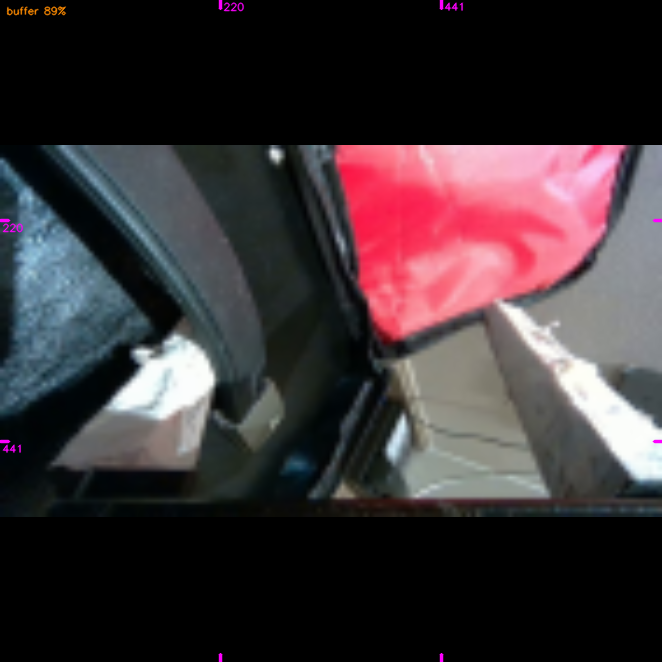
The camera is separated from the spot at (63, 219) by 3.6 inches.
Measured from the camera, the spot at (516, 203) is 7.6 inches away.
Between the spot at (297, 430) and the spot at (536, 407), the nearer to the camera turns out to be the spot at (536, 407).
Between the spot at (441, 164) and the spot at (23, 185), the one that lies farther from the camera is the spot at (441, 164).
